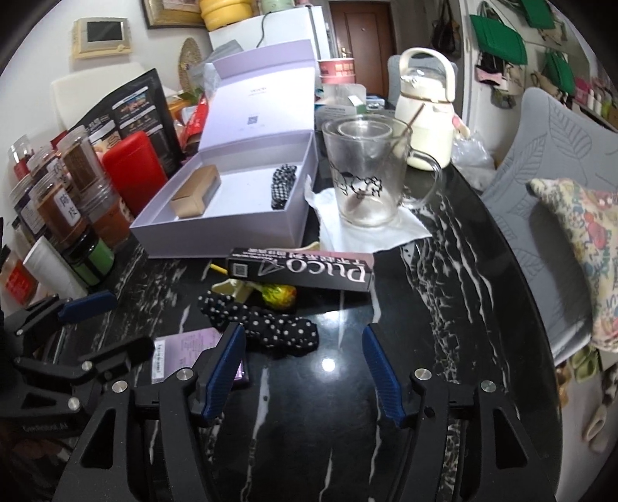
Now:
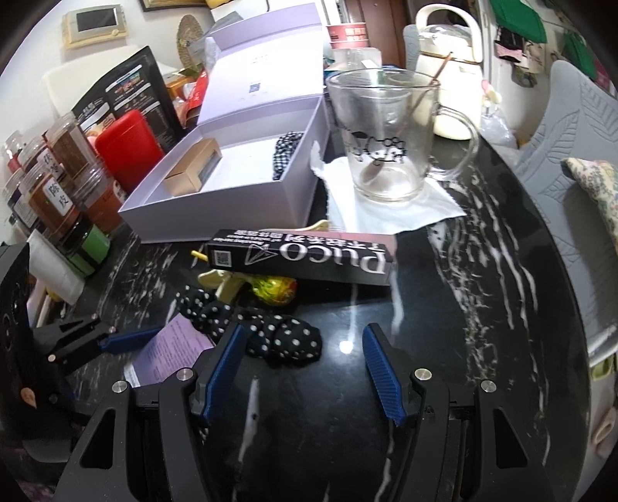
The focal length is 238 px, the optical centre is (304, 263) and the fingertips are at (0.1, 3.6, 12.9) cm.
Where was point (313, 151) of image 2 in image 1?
[306, 183]
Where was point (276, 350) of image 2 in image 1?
[284, 339]
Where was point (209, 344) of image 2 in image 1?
[215, 343]
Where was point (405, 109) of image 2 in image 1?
[383, 155]
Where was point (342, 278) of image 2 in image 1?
[333, 286]
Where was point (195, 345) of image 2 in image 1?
[209, 341]
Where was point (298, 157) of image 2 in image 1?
[296, 190]
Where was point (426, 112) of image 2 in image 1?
[400, 156]
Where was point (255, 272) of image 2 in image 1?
[265, 281]
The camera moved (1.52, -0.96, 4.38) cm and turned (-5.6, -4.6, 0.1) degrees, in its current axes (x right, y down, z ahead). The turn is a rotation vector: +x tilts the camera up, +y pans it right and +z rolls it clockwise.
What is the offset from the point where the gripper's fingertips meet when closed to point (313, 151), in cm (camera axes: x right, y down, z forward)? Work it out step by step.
Same point in image 1: (306, 183)
Lens distortion: small
With the camera's turn undone = (306, 183) rotated by (5.6, 4.6, -0.1) degrees = (325, 156)
Disparity in x = 325 - 313 = 12 px
Pixels from centre = 325 - 304 = 21 px
Depth = (focal length * move right - pixels from centre * move ahead) / disparity = (238 * 1.52 - 21 * 4.38) / 12 = (361.76 - 91.98) / 12 = 269.78 / 12 = 22.5 cm
Right of the camera ≈ 0.9 cm
Down from the camera ≈ -11.5 cm
Offset = (right, down, depth) - fingertips = (0.9, -11.5, 22.5) - (0.1, 3.6, 12.9) = (0.8, -15.1, 9.6) cm
Is that point where the fingertips would close? no
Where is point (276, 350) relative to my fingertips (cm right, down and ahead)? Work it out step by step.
Same point in image 1: (284, 339)
Lens distortion: small
With the camera's turn undone = (284, 339) rotated by (5.6, 4.6, -0.1) degrees = (304, 314)
Disparity in y = 314 - 350 = -36 px
Pixels from centre = 314 - 263 = 51 px
Depth = (focal length * move down - pixels from centre * move ahead) / disparity = (238 * (-0.96) - 51 * 4.38) / (-36) = (-228.48 - 223.38) / (-36) = -451.86 / (-36) = 12.6 cm
Right of the camera ≈ -1.5 cm
Down from the camera ≈ 4.8 cm
Offset = (right, down, depth) - fingertips = (-1.5, 4.8, 12.6) - (0.1, 3.6, 12.9) = (-1.6, 1.2, -0.3) cm
Is that point where the fingertips would close? yes
